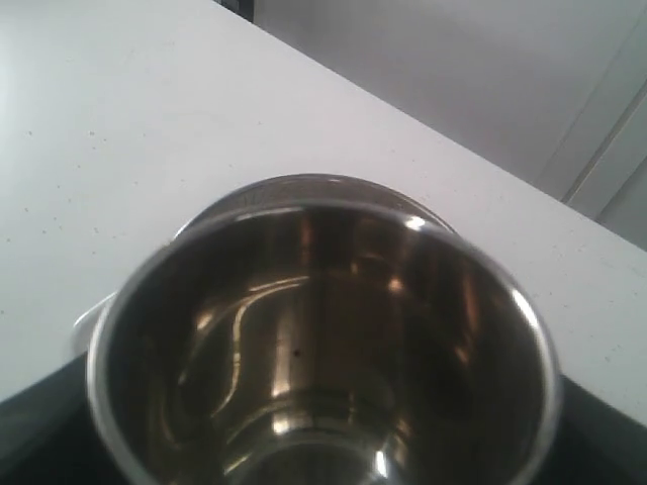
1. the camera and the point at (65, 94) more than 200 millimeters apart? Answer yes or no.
yes
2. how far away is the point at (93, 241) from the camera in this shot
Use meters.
About 0.383 meters from the camera.
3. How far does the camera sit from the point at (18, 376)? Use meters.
The depth is 0.308 meters.
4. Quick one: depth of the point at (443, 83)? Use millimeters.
It's roughly 946 millimeters from the lens.
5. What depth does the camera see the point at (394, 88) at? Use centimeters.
About 102.2 centimeters from the camera.
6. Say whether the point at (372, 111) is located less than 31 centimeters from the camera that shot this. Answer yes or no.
no
